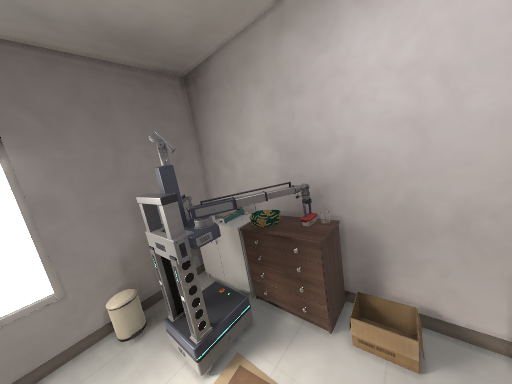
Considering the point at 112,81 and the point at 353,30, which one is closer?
the point at 353,30

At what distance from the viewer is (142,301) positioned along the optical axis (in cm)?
210.2

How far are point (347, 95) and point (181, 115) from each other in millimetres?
1969

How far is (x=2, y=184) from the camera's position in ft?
4.768

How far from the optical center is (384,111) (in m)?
1.259

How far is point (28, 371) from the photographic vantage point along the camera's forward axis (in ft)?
4.894

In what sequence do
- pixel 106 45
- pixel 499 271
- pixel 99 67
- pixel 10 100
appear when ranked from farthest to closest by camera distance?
pixel 99 67, pixel 106 45, pixel 10 100, pixel 499 271

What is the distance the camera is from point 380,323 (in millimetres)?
1505

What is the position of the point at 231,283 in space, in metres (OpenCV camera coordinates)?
(-0.279, 1.043, 2.178)

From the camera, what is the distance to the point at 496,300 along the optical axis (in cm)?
114.7

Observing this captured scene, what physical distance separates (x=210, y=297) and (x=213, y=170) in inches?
59.19

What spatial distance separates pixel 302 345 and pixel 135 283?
1.762 meters

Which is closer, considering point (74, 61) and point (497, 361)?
point (497, 361)

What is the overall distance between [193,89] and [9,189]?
1935mm

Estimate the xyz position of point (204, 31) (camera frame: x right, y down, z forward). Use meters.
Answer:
(-0.458, -1.429, 1.702)

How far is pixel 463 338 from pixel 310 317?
0.991m

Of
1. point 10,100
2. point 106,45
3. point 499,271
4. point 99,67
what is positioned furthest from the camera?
point 99,67

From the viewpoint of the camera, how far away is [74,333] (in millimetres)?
1690

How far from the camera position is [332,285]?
1.517 meters

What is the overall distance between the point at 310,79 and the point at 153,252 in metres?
1.804

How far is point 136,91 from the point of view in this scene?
81.54 inches

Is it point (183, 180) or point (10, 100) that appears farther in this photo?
point (183, 180)

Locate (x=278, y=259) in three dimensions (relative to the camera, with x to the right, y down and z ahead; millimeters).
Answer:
(192, 575, 1629)
